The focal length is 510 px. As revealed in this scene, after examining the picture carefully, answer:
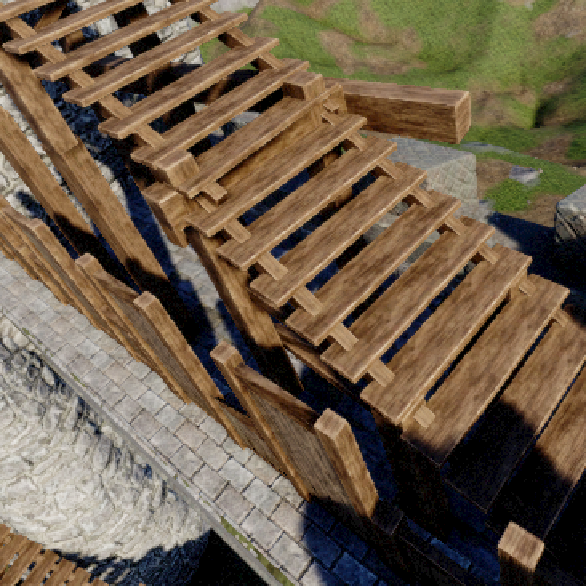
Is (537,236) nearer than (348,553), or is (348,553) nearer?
(348,553)

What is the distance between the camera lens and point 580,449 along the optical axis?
356 centimetres

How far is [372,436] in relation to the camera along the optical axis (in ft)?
20.9

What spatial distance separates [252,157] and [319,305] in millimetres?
1420

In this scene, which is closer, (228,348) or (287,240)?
(228,348)

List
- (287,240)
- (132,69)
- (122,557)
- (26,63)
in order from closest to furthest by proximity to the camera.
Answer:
(132,69) < (26,63) < (287,240) < (122,557)

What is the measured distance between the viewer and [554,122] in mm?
36448

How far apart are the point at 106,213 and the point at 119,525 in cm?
870

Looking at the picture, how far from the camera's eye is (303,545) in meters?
4.81

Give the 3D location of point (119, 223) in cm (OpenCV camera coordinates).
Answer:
(-212, -92, 668)

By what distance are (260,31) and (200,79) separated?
46.5 metres

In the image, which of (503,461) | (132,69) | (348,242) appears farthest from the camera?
(132,69)

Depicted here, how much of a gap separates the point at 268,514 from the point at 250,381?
7.13 ft

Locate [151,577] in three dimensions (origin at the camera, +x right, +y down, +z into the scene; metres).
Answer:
(-3.25, 6.68, 14.09)

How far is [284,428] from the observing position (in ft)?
12.4

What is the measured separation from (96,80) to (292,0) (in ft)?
172

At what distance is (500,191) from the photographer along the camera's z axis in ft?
83.3

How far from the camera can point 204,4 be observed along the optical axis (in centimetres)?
475

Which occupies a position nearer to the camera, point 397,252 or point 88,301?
point 397,252

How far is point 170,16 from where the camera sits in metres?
4.60

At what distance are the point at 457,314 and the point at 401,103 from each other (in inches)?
76.2

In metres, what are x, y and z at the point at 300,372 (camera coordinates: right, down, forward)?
(0.15, 1.03, 7.29)

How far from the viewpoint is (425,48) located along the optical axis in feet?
151
